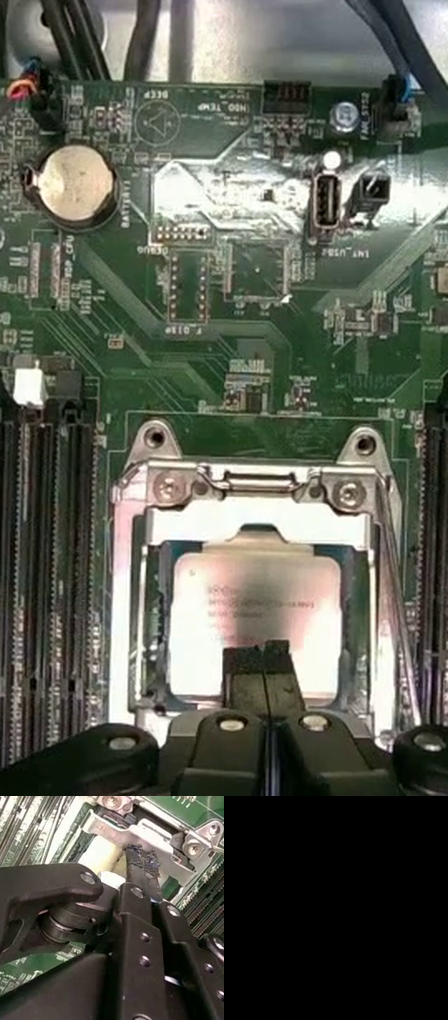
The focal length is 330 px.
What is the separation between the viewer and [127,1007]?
0.066 m

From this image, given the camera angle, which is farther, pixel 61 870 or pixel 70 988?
pixel 61 870

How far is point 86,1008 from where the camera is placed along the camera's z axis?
7.1cm

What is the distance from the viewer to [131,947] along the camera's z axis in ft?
0.281

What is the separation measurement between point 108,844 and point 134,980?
0.095 m

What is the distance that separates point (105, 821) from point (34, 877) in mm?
65

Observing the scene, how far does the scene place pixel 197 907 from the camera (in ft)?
0.605

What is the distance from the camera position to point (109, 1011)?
0.067 metres

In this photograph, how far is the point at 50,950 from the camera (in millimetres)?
110

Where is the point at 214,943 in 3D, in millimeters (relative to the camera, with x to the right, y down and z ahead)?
(37, 13, 119)

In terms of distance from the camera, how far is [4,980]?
216 millimetres

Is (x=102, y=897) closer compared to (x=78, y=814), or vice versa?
(x=102, y=897)

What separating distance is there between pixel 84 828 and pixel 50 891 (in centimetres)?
5.9

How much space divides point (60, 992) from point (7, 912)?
0.023 m

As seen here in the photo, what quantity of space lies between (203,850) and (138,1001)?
11.0cm

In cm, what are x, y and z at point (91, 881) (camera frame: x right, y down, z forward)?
(-0.7, -0.9, 11.6)

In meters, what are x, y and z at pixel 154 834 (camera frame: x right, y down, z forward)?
(0.020, -0.035, 0.157)

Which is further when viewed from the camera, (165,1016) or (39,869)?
(39,869)

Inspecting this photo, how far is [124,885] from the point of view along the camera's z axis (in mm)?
124

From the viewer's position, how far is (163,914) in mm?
120

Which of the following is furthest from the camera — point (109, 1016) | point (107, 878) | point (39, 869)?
point (107, 878)

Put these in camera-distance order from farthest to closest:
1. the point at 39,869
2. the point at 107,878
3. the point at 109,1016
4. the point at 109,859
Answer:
the point at 109,859 > the point at 107,878 > the point at 39,869 > the point at 109,1016

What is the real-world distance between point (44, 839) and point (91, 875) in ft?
0.176
